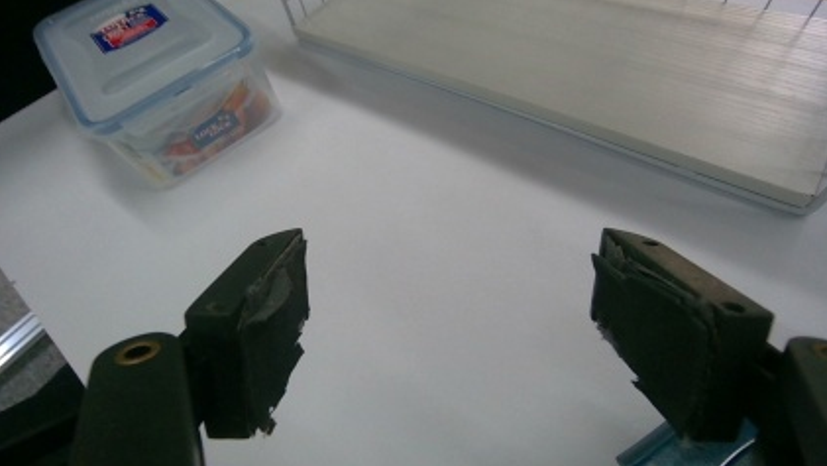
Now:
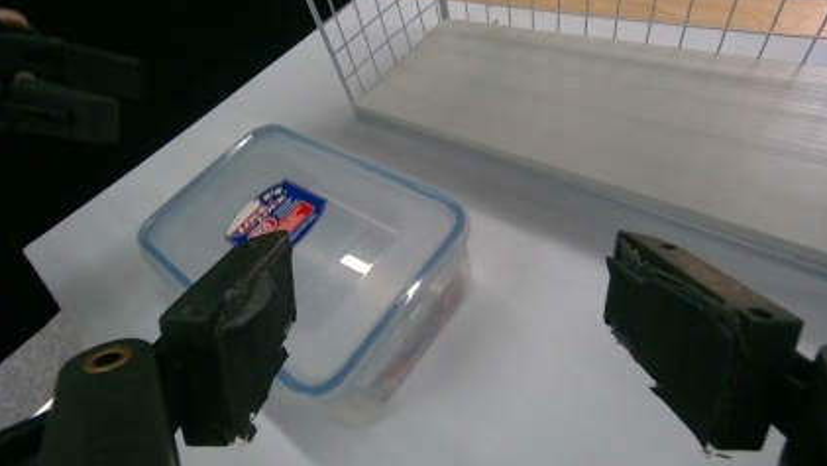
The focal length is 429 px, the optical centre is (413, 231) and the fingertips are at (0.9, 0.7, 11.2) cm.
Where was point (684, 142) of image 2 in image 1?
[640, 76]
